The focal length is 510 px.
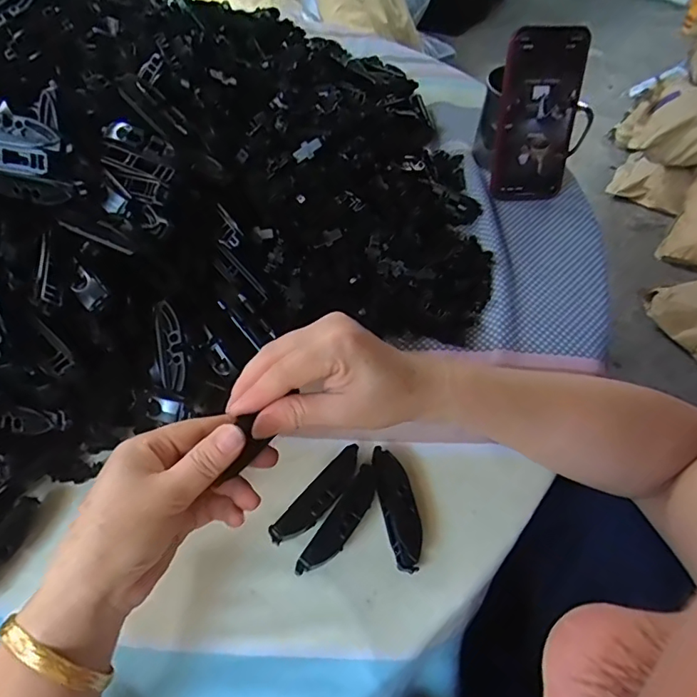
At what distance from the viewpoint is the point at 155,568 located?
0.25 m

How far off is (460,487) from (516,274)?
221mm

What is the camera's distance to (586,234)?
529mm

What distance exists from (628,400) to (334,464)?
7.67 inches

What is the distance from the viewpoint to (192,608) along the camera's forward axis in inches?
11.74

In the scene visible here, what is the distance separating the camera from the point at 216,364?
38.6 cm

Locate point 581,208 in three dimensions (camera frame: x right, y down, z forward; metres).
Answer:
(0.253, -0.152, 0.557)

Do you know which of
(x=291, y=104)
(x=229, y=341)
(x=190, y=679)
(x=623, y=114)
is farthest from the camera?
(x=623, y=114)

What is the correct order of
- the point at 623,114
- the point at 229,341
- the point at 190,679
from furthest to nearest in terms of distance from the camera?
1. the point at 623,114
2. the point at 229,341
3. the point at 190,679

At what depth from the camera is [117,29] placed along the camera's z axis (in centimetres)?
49.5

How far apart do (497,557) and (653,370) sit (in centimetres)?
136.6

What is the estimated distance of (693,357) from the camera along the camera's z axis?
151.7 centimetres

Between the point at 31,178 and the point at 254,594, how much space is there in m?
0.31

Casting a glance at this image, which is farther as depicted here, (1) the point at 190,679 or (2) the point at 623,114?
(2) the point at 623,114

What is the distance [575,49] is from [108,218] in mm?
455

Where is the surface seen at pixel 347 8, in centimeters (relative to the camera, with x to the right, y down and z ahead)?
(-0.4, -134.4, 203.3)

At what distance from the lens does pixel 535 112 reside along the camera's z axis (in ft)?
1.71

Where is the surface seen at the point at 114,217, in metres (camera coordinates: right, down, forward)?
(-0.165, -0.093, 0.362)

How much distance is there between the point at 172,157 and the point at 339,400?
0.785ft

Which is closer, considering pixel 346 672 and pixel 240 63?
pixel 346 672

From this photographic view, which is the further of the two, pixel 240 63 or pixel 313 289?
pixel 240 63

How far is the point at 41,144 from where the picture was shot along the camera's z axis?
35.1 cm

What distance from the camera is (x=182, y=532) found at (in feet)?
0.97
